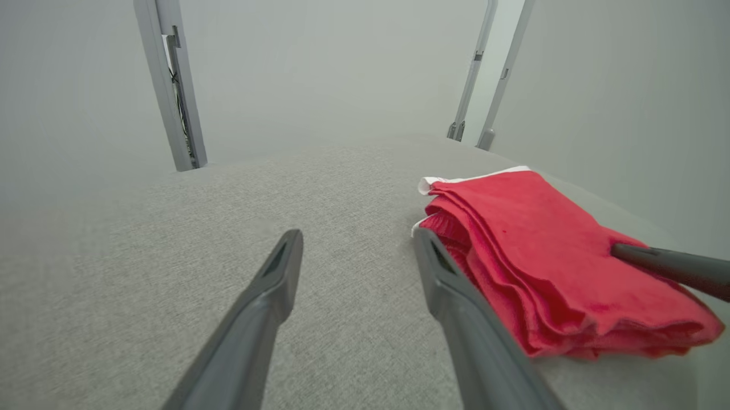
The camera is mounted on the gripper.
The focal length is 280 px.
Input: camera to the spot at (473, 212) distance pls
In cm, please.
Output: Roughly 20.2 cm.
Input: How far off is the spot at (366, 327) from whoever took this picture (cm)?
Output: Roughly 16.7 cm from the viewpoint.
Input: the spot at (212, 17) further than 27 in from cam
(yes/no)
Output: no
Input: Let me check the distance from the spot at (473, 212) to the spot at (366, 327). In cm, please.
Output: That's roughly 11.0 cm.
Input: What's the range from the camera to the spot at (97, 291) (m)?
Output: 0.163 m or so.
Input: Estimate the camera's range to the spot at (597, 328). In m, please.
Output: Depth: 0.148 m.
